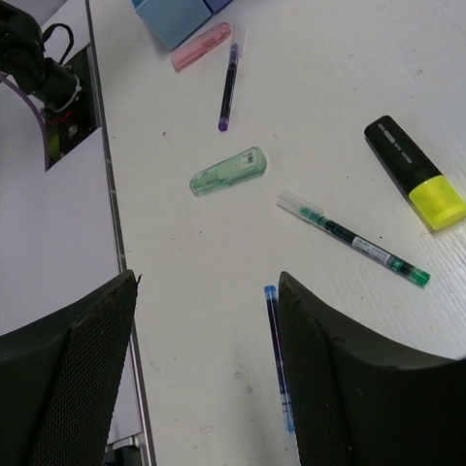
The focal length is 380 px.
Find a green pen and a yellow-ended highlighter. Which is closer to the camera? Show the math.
Green pen: pixel (289, 201), depth ~ 33.7 cm
Yellow-ended highlighter: pixel (433, 198), depth ~ 26.6 cm
Compare the depths: 26.6 < 33.7
Closer: yellow-ended highlighter
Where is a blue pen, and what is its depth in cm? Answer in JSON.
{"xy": [270, 290], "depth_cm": 32.2}
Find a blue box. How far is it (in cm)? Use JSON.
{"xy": [173, 19], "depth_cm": 47.8}
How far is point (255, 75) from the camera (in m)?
0.418
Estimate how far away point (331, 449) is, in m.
0.077
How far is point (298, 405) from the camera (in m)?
0.108
